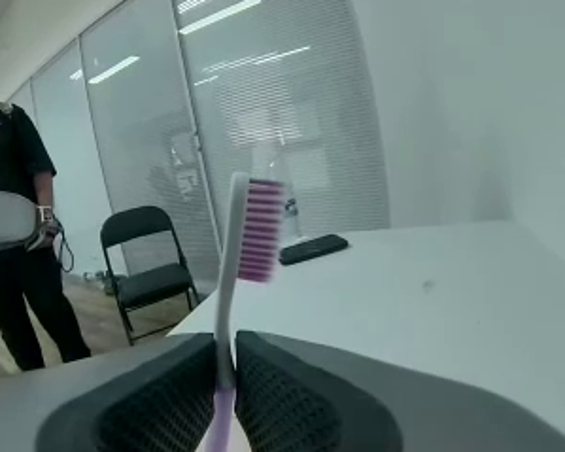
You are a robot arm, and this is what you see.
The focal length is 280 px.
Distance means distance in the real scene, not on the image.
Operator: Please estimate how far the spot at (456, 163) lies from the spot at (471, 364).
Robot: Somewhere around 128 cm.
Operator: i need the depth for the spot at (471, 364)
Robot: It's roughly 28 cm from the lens.
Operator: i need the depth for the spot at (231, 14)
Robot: The depth is 142 cm.
